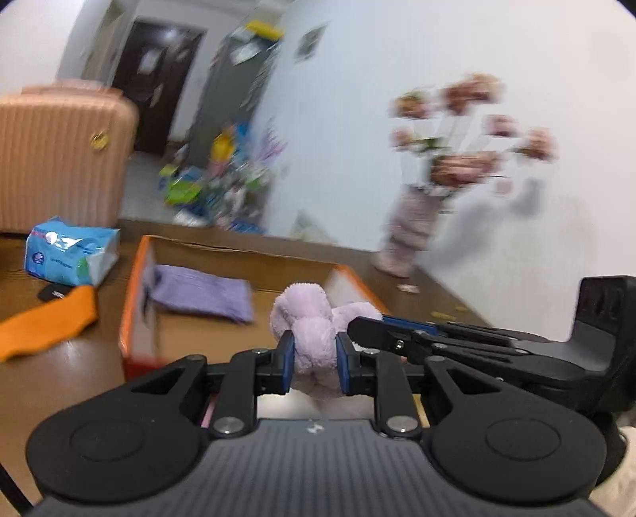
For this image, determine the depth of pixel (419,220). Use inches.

It's roughly 28.0 inches from the lens.

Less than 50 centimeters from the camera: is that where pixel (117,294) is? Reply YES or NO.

YES

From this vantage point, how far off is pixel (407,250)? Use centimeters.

Roughly 75.8 centimeters from the viewpoint.

